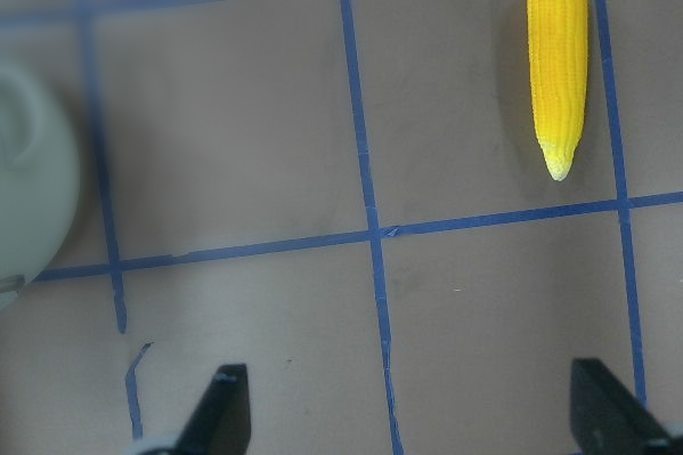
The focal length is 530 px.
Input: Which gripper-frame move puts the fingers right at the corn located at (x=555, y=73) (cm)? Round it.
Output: 15 centimeters to the right, 12 centimeters up and 31 centimeters forward in the gripper frame.
